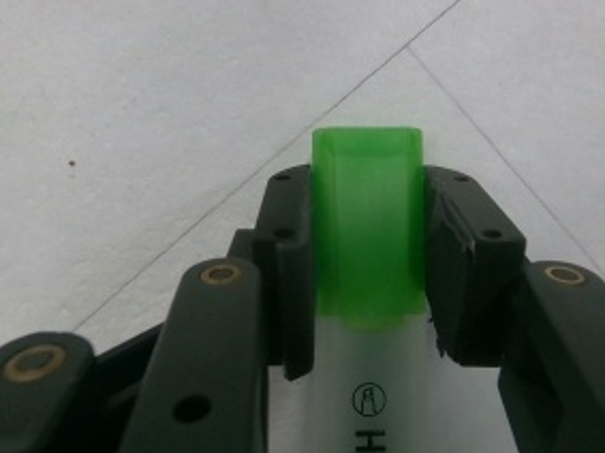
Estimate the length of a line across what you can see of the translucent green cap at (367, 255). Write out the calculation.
True span ≈ 4.1 cm
Edges: (366, 128), (369, 327)
Apparent span = √((369 - 366)² + (327 - 128)²) = 199 px
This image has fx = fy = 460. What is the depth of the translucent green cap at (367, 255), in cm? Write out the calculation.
Distance from the camera = focal length · true span / apparent span = 460 · 4.1 / 199 = 9.5 cm
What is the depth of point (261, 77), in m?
0.11
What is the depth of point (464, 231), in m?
0.08
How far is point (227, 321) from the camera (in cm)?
6.6
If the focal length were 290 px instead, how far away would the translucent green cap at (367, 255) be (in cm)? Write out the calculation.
Distance from the camera = focal length · true span / apparent span = 290 · 4.1 / 199 = 6.0 cm
